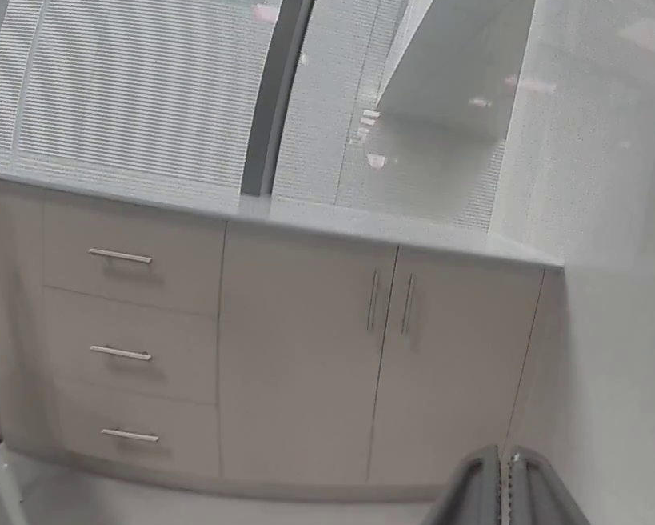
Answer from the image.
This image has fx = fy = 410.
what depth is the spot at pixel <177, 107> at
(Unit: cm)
Looks like 134.3 cm.
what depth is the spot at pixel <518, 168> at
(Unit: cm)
123.1 cm.
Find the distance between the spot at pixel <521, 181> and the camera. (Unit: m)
That's 1.195 m.
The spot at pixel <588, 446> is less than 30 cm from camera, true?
no
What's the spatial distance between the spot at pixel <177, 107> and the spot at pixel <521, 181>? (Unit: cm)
I'd say 113.8 cm.
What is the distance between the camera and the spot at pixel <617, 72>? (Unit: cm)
Its depth is about 72.2 cm.
